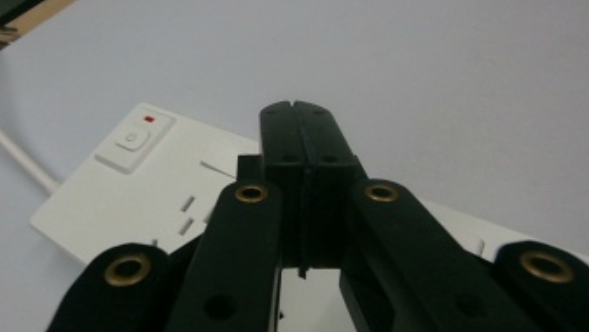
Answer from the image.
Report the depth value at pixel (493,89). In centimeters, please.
20.7 centimeters.
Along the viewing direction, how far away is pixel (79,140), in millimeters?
236 millimeters.
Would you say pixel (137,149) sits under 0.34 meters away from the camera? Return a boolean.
True
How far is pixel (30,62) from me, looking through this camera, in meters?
0.307 meters.
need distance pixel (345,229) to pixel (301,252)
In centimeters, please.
1.2 centimeters.
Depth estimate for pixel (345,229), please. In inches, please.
3.6 inches.
